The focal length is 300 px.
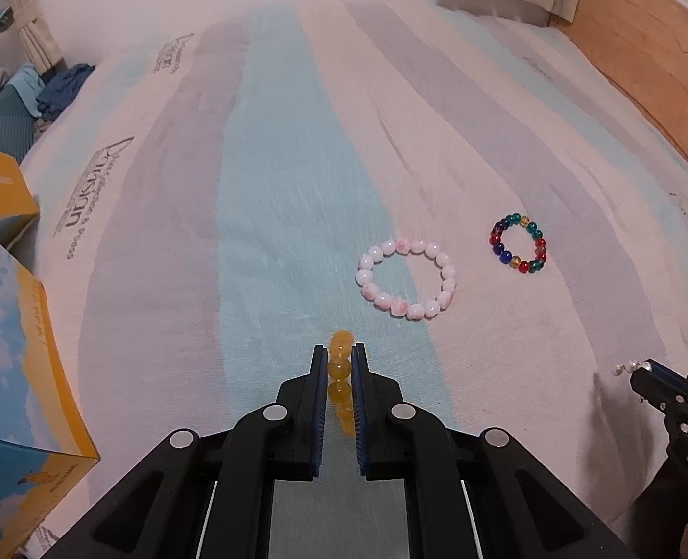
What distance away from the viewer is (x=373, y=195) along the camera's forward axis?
269 mm

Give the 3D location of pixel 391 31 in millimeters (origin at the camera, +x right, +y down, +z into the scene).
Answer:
(127, -654, 587)

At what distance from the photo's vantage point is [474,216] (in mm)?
257

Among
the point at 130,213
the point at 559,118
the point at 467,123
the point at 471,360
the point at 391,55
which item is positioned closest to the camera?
the point at 471,360

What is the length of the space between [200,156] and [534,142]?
0.454 metres

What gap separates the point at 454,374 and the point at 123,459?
0.827ft

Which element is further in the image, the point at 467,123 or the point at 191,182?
the point at 467,123

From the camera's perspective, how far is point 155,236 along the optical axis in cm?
24.9

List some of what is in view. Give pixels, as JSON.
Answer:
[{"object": "yellow bead bracelet", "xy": [341, 370]}, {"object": "pink-white bead bracelet", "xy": [407, 279]}, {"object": "multicoloured bead bracelet", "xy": [519, 245]}, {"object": "open blue-and-yellow cardboard box", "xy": [12, 375]}, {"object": "wooden floor", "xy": [659, 76]}]

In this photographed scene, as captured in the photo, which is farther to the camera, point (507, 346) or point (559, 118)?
point (559, 118)

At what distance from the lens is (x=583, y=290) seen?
220 mm

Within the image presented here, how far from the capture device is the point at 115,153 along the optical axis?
1.142 feet

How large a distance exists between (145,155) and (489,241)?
0.440 meters

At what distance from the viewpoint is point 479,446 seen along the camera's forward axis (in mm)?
61

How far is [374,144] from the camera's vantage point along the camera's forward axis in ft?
1.034

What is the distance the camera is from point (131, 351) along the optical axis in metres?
0.191

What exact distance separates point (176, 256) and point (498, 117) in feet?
1.537

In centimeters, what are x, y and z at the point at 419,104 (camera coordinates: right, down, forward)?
(11.1, -25.5, 37.8)
